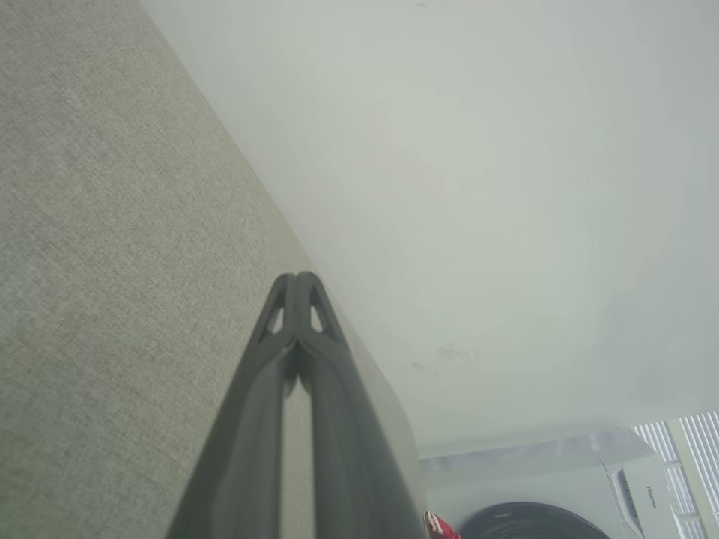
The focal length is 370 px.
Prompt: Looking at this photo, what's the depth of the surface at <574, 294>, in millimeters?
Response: 785

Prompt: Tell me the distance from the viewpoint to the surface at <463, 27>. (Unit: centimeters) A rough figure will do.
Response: 49

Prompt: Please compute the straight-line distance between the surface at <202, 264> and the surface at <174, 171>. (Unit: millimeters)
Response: 70

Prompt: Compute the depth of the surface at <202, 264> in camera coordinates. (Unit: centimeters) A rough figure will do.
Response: 24

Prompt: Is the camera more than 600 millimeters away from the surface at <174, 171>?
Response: No.

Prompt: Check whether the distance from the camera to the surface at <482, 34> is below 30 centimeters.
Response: No.

